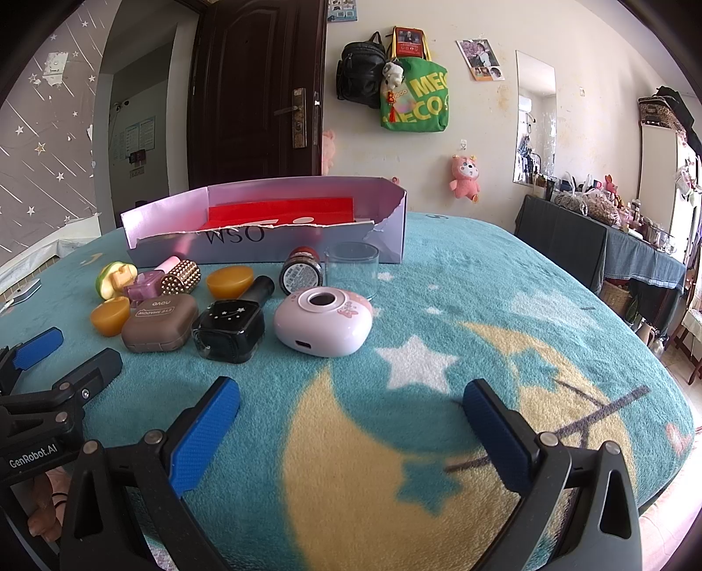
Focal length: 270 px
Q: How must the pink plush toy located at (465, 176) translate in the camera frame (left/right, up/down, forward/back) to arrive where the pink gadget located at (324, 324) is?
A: left by 0.578 m / down by 0.646 m / back by 1.012 m
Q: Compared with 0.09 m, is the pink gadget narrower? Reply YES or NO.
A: YES
